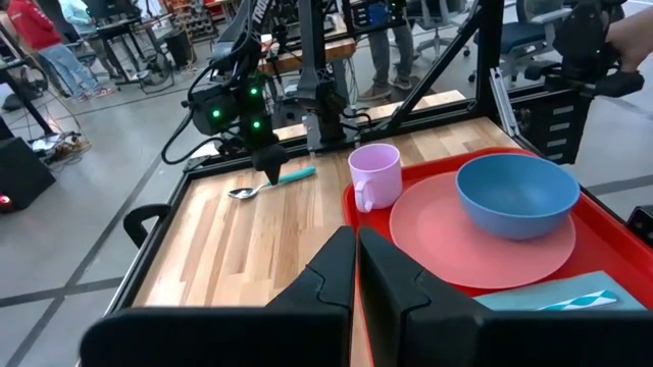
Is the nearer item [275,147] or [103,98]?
[275,147]

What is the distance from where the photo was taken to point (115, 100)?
4961 mm

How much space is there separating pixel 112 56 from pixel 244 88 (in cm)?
548.0

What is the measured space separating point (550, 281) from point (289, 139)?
637 mm

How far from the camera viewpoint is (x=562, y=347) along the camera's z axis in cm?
3.6

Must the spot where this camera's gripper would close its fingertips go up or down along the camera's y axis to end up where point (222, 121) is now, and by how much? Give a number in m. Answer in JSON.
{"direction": "up", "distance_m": 0.127}

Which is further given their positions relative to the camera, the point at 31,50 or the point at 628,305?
the point at 31,50

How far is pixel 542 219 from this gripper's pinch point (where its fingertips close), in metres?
0.370

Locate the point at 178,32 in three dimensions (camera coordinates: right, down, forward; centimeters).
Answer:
(-237.7, -243.3, 516.6)

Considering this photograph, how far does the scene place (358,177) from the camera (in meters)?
0.546

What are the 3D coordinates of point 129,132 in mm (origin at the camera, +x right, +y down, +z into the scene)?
(-2314, -629, 3799)

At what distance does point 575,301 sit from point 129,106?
5.390 metres

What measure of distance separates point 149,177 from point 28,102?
214.9 cm

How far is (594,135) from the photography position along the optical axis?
6.368 feet

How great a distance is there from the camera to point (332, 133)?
785mm

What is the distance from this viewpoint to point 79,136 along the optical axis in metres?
3.758

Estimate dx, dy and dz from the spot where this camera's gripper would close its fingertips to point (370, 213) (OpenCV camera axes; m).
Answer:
(0.063, 0.028, 0.466)

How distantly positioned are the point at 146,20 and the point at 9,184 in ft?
10.650

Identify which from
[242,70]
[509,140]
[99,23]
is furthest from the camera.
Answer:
[99,23]

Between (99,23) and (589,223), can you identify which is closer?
(589,223)

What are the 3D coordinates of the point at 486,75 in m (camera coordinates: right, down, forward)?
(0.338, -0.237, 0.705)

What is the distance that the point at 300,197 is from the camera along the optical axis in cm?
66.9

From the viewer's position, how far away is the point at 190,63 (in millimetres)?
5424

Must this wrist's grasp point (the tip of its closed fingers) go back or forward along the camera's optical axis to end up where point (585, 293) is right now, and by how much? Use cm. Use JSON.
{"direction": "forward", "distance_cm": 26.4}

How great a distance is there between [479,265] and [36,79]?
553.2cm

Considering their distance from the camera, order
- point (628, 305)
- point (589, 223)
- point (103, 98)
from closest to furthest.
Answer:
point (628, 305), point (589, 223), point (103, 98)

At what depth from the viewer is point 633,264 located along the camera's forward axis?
394mm
